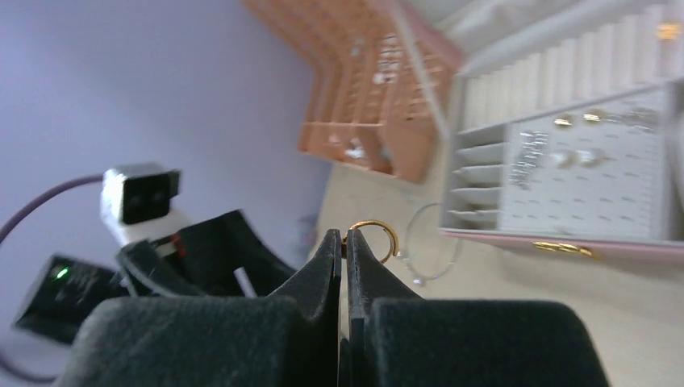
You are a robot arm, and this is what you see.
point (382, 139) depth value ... 469 mm
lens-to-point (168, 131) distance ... 660 mm
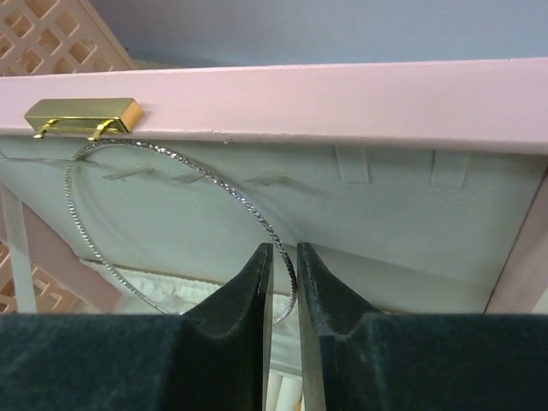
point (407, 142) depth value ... 71 mm
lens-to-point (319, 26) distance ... 390 mm
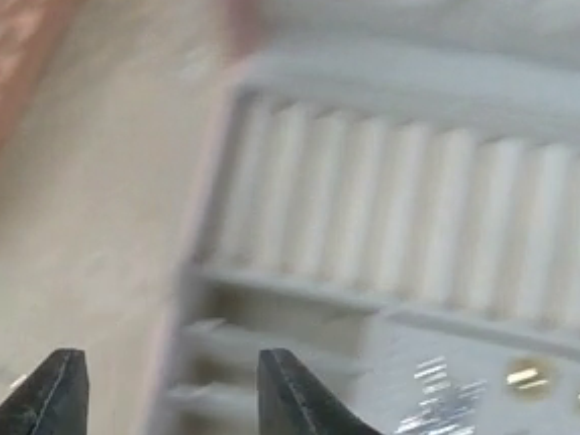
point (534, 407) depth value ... 264 mm
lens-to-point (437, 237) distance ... 286 mm
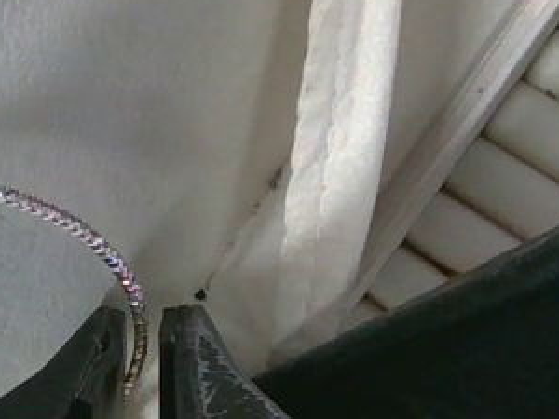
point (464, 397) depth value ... 104 mm
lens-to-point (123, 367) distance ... 138 mm
